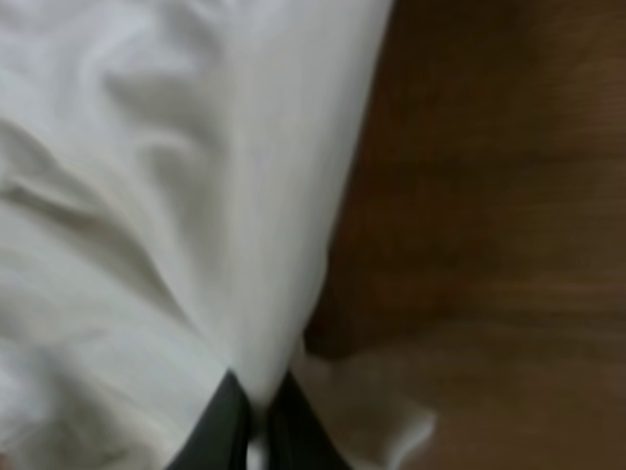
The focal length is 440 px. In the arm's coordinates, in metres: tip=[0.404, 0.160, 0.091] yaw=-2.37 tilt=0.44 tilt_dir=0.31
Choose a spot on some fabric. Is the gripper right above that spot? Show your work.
Fabric: pixel (108, 186)
Where the gripper would land: (359, 258)
Error right in the picture ≈ -0.131 m
Error up in the picture ≈ 0.023 m
Picture right, in the arm's axes = (cos(yaw), sin(yaw)) = (cos(-2.37), sin(-2.37)) = (-0.717, -0.697)
Picture up, in the arm's axes = (-sin(yaw), cos(yaw)) = (0.697, -0.717)
Move = error right × picture right + error up × picture up = -0.131 × (-0.717, -0.697) + 0.023 × (0.697, -0.717) = (0.110, 0.075) m
Target = tip + move = (0.404, 0.160) + (0.110, 0.075) = (0.514, 0.235) m
Length of the move = √(0.110² + 0.075²) = 0.133 m
Lined up (within 0.02 m)? 0.133 ≥ 0.02, so no
